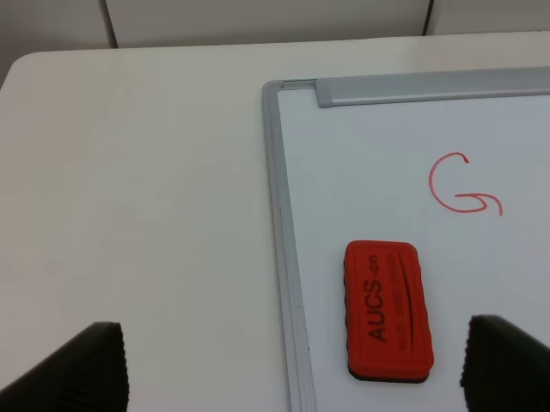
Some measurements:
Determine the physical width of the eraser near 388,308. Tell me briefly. Probably around 0.06 m.
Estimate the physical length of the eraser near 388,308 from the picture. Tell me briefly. That's around 0.11 m.
